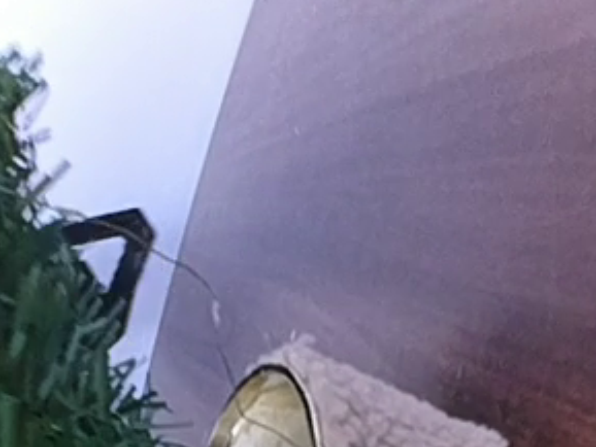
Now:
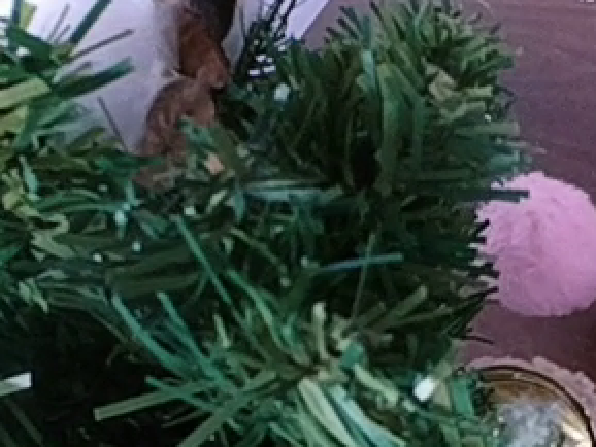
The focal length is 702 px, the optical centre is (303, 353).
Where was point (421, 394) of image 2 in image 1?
moved
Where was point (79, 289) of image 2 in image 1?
moved
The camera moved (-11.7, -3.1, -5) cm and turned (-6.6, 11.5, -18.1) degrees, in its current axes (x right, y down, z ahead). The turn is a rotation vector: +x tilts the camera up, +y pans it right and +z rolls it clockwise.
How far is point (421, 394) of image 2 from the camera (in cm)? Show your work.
Same point in image 1: it moved, so can't triangulate
Depth ~ 9.2 cm
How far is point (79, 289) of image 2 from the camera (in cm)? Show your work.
Same point in image 1: it moved, so can't triangulate
Depth ~ 10.6 cm
